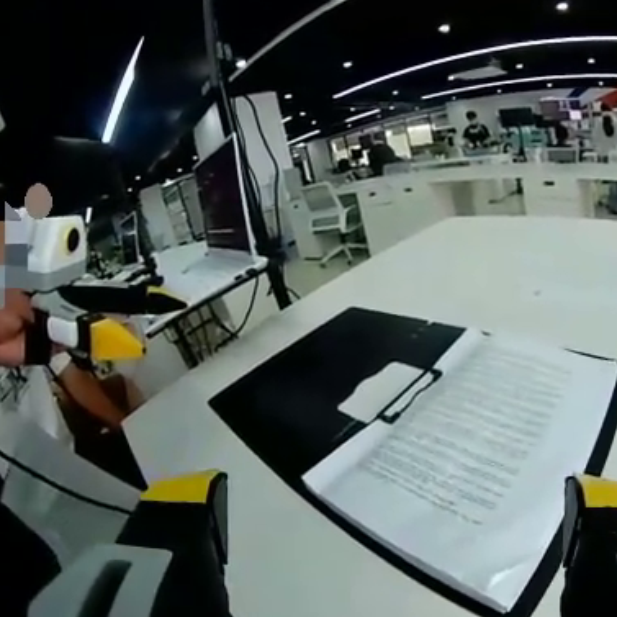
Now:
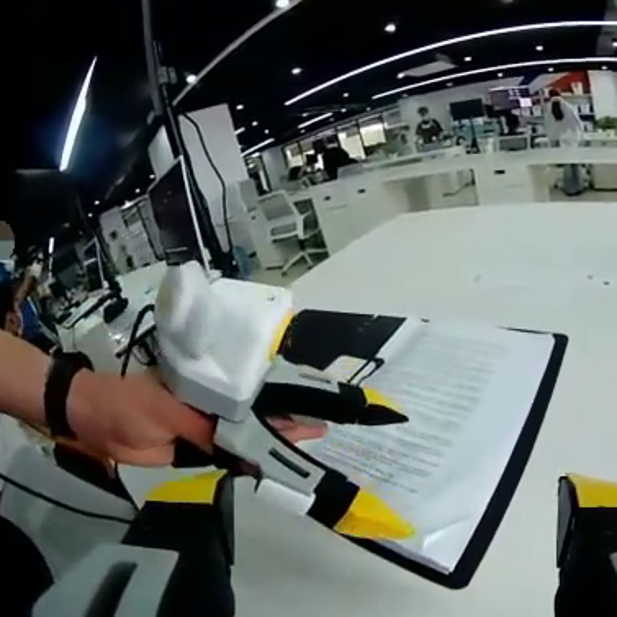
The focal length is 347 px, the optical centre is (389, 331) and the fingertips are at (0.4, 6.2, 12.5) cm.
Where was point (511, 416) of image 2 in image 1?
[577, 446]
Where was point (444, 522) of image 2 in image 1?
[510, 561]
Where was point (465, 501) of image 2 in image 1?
[530, 538]
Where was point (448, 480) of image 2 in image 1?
[515, 514]
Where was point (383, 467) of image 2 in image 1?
[443, 493]
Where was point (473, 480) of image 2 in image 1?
[539, 515]
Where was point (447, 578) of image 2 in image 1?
out of view
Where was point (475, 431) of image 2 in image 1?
[543, 460]
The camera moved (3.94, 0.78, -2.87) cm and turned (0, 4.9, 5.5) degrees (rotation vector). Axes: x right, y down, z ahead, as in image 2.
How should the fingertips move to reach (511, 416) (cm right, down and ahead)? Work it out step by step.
Same point in image 1: (577, 446)
Lens distortion: too large to triangulate
Depth by eye ≈ 30.8 cm
Right of the camera ≈ 11.6 cm
Down from the camera ≈ 8.0 cm
From the fingertips = (right, down, depth) − fingertips = (11.6, 8.0, 30.8) − (0.4, 6.2, 12.5) = (11.2, 1.8, 18.3) cm
If I closed now, would that point be between the fingertips? no
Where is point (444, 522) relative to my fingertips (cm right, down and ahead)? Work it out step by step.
Same point in image 1: (510, 561)
Lens distortion: too large to triangulate
Depth by eye ≈ 22.8 cm
Right of the camera ≈ 4.1 cm
Down from the camera ≈ 14.2 cm
From the fingertips = (right, down, depth) − fingertips = (4.1, 14.2, 22.8) − (0.4, 6.2, 12.5) = (3.7, 8.0, 10.3) cm
If I closed now, would that point be between the fingertips? no
